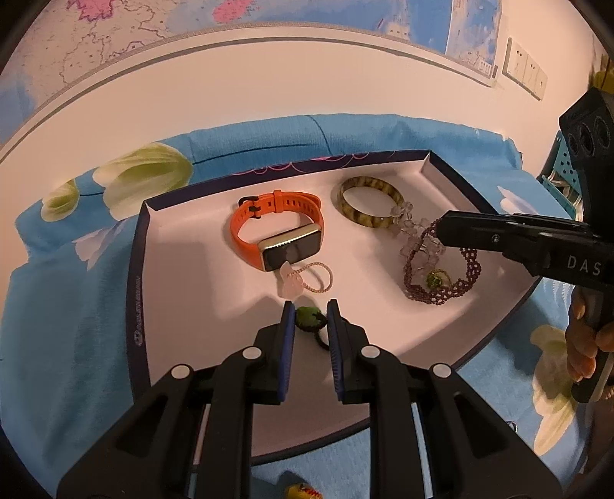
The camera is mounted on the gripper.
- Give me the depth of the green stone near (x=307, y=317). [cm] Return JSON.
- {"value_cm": 12.9}
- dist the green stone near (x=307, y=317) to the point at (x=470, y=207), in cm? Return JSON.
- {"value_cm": 19.8}
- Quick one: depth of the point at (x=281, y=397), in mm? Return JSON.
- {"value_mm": 66}
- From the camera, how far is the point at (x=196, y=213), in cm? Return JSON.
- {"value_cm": 17.8}
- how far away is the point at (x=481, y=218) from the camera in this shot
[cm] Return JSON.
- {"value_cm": 10.9}
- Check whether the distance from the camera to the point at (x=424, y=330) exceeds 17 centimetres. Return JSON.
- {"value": false}
